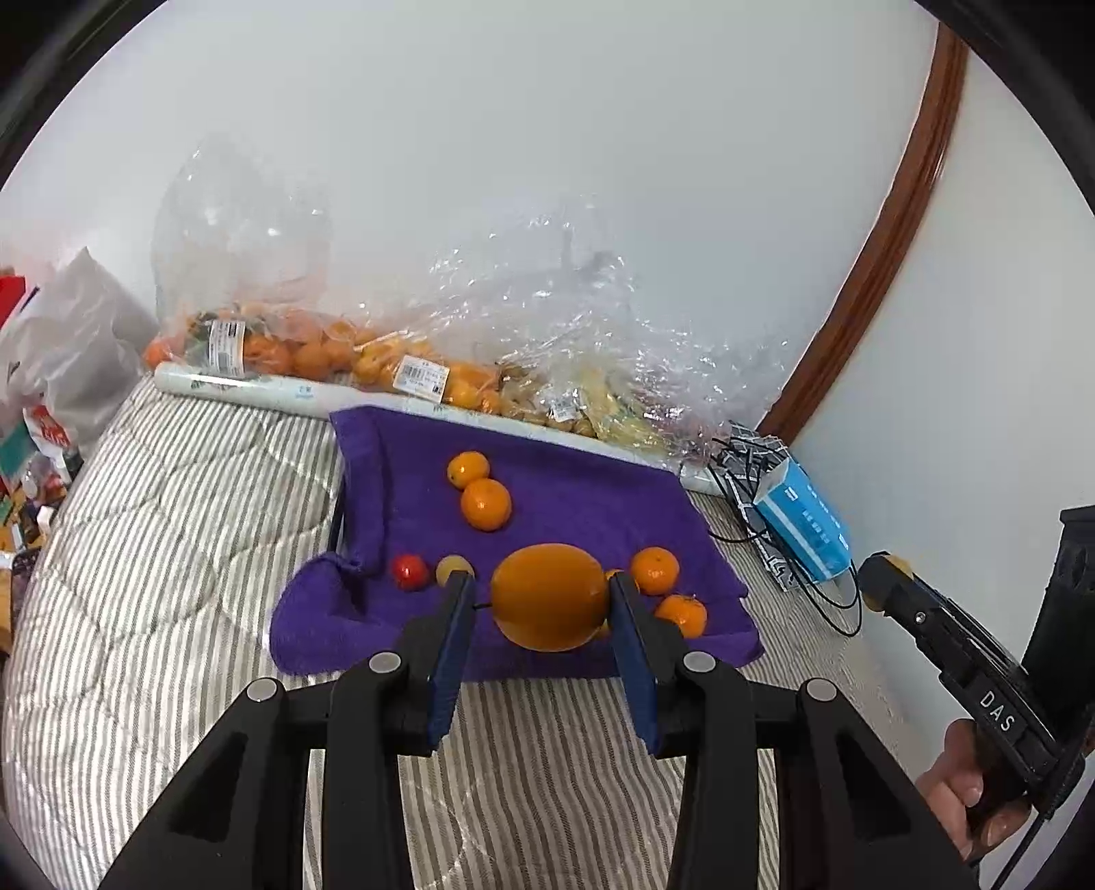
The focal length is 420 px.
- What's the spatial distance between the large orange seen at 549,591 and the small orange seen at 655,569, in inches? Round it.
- Best guess: 10 in.
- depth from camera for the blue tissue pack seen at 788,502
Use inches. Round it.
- About 18 in from the camera.
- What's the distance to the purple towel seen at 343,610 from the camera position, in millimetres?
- 215 mm, roughly.
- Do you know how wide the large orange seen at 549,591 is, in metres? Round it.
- It measures about 0.03 m.
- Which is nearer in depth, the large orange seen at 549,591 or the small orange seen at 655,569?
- The closer one is the large orange.
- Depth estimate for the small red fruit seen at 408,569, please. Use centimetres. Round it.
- That's 26 cm.
